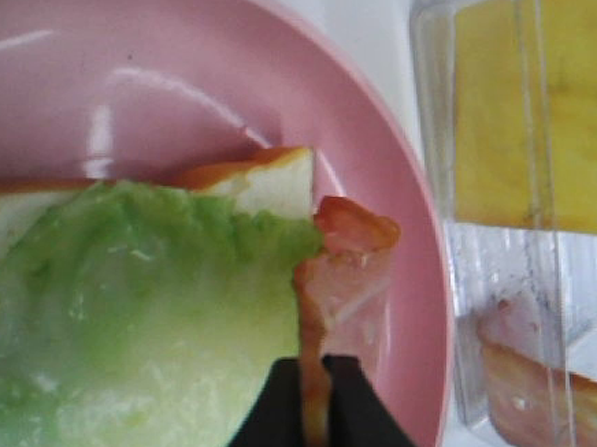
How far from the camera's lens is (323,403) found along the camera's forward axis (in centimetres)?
10.0

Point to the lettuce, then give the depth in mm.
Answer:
(96,342), 142 mm

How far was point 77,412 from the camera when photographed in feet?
0.462

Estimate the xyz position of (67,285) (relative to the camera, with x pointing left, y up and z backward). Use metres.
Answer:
(0.047, -0.012, -0.138)

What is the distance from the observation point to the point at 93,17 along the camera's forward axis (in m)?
0.150

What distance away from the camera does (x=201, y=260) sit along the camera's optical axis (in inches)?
6.20

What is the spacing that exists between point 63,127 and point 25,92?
1.2 cm

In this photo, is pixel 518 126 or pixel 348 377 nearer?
pixel 348 377

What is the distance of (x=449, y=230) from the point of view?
261 mm

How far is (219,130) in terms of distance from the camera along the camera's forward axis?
0.184m

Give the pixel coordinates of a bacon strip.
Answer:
(348, 265)

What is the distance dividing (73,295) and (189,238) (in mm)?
29

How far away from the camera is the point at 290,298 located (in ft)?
0.575

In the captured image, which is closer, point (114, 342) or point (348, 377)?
point (348, 377)

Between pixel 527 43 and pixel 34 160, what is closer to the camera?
pixel 34 160

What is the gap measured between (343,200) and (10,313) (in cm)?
9.4

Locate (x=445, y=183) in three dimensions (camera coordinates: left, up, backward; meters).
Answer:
(-0.056, 0.015, -0.255)

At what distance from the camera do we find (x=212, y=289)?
160 mm

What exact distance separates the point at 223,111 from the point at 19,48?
0.180 ft
